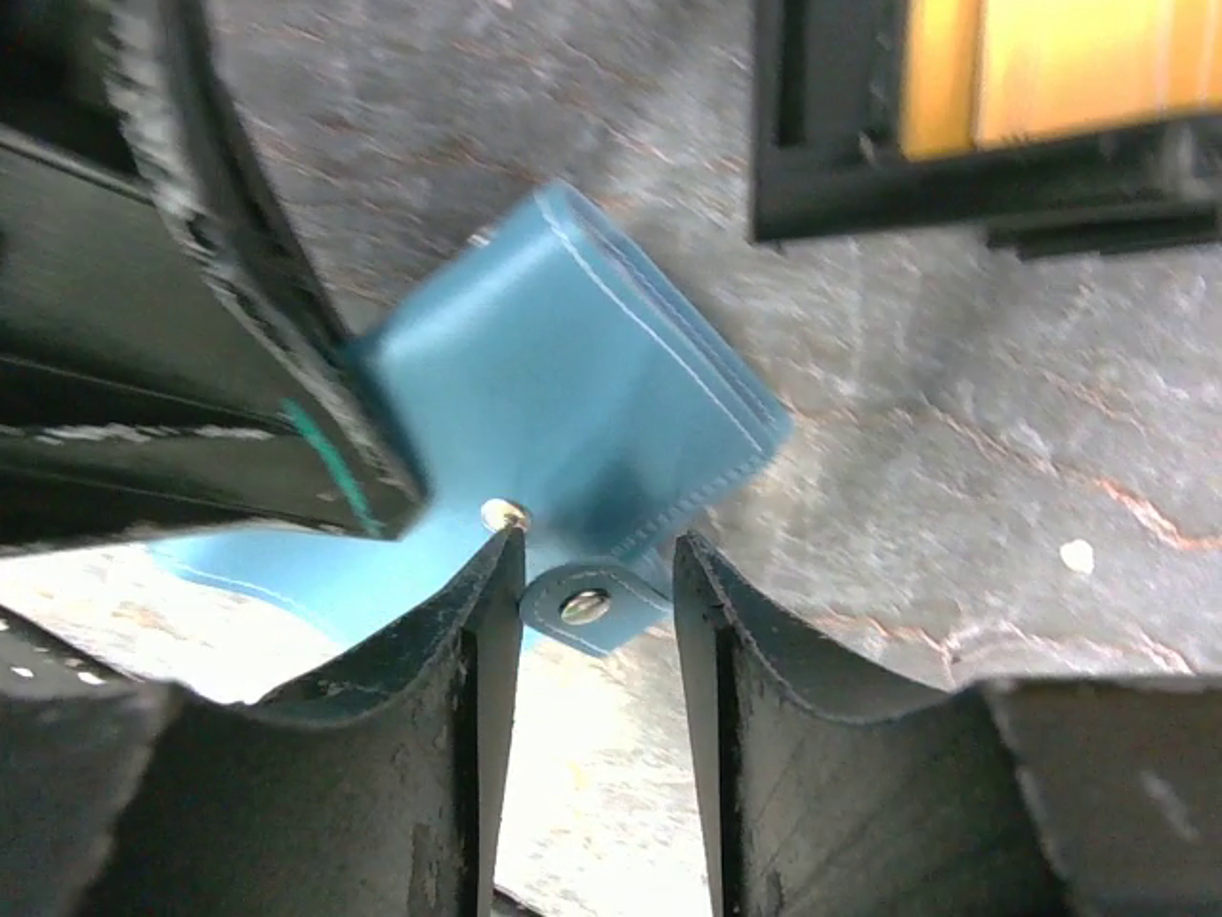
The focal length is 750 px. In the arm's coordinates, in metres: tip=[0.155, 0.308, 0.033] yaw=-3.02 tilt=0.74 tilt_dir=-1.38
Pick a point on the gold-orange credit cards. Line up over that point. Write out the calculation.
Gold-orange credit cards: at (1072, 67)
Where the gripper would land: (597, 549)
Gap right in the image ≈ 0.086 m
Gap up in the image ≈ 0.089 m
Image right, in the arm's axes = (cos(yaw), sin(yaw)) = (cos(-3.02), sin(-3.02)) = (-0.993, -0.121)
Image up, in the arm's axes = (-sin(yaw), cos(yaw)) = (0.121, -0.993)
Move = gap right * image right + gap up * image up = 0.086 * (-0.993, -0.121) + 0.089 * (0.121, -0.993) = (-0.075, -0.099) m
Target = tip + move = (0.155, 0.308) + (-0.075, -0.099) = (0.080, 0.209) m
Length of the move = sqrt((-0.075)^2 + (-0.099)^2) = 0.124 m
Already lined up (within 0.02 m)? 0.124 >= 0.02, so no
